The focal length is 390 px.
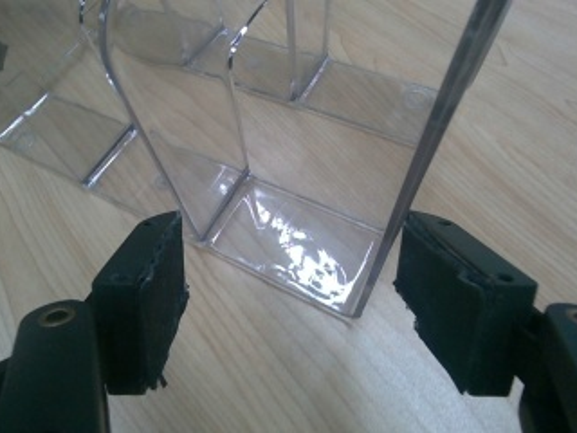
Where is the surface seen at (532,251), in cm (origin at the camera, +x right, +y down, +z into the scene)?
(10.8, 1.6, 18.3)

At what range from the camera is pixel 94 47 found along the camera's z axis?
10.54 inches

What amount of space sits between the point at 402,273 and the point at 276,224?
0.334 ft

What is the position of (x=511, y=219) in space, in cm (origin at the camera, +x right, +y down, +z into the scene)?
(10.3, 0.1, 19.1)

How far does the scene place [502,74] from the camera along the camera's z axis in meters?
0.236

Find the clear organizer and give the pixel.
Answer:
(273, 163)

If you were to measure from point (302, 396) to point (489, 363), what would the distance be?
0.100 metres

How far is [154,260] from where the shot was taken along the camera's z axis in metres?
0.075

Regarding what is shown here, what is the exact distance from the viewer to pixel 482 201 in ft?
0.644

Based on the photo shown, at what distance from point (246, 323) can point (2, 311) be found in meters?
0.119

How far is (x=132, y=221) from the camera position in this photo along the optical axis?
19.9 centimetres

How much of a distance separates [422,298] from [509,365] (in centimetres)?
2.1

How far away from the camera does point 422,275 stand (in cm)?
9.0

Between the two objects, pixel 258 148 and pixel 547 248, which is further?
pixel 258 148

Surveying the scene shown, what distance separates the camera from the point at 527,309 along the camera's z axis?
0.233 feet

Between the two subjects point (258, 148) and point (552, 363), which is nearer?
point (552, 363)

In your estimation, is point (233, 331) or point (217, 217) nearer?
point (233, 331)

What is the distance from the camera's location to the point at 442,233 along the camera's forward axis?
0.293ft
